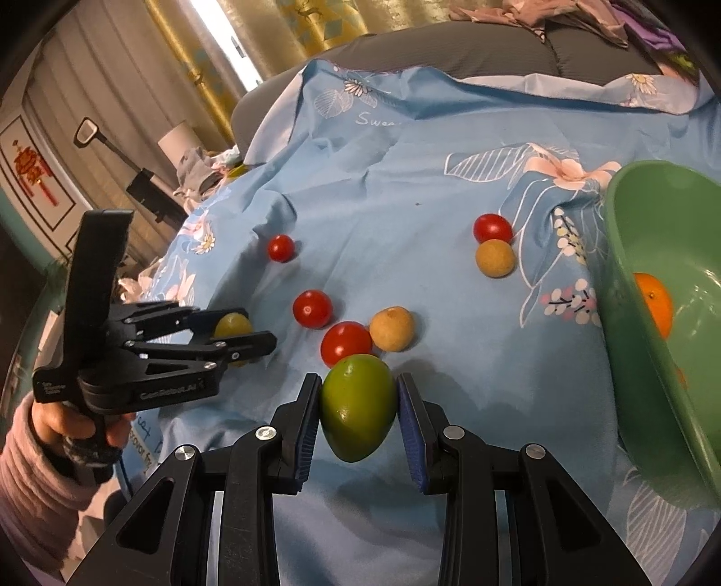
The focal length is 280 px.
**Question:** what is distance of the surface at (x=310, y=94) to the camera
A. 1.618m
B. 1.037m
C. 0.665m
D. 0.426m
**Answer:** D.

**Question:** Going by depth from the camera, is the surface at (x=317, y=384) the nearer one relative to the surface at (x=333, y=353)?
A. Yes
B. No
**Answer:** A.

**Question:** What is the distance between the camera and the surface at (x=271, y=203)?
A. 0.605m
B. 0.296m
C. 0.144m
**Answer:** B.

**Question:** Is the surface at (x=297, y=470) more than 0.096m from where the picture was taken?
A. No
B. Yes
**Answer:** A.

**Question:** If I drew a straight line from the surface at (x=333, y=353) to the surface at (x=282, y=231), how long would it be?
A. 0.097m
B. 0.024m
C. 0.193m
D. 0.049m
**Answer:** C.

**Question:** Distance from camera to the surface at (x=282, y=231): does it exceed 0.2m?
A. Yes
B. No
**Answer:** A.

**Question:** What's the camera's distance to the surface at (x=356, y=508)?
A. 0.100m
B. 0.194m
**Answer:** A.

